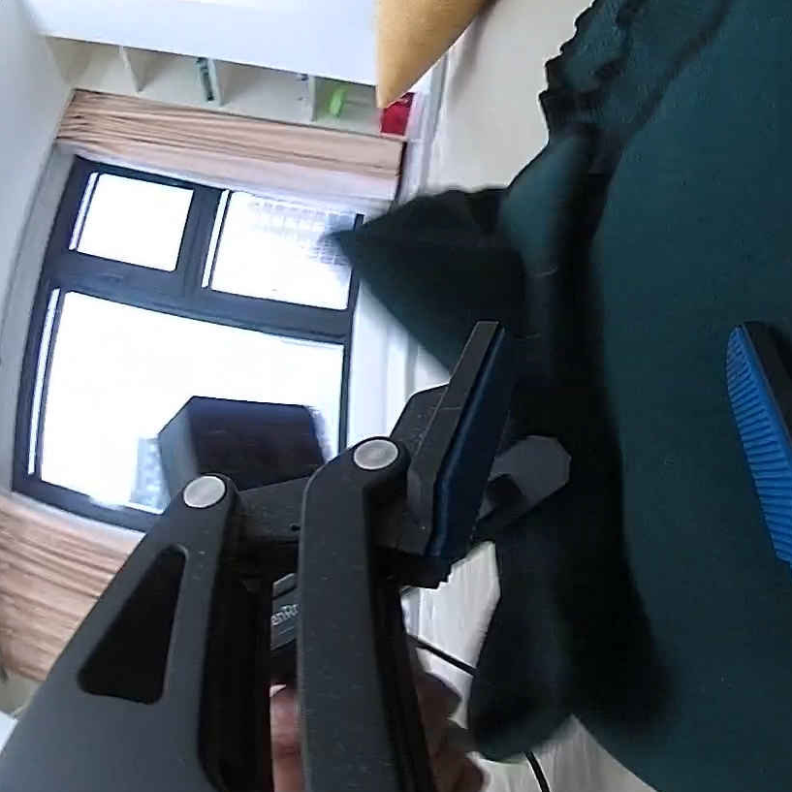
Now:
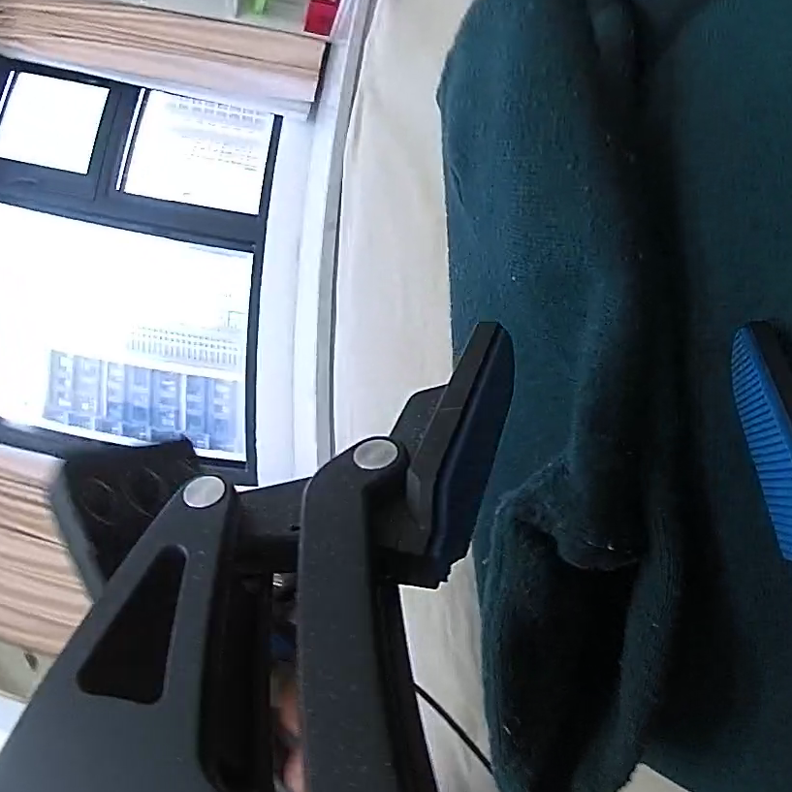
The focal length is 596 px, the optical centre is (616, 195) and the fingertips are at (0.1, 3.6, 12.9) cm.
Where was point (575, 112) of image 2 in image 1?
[560, 208]
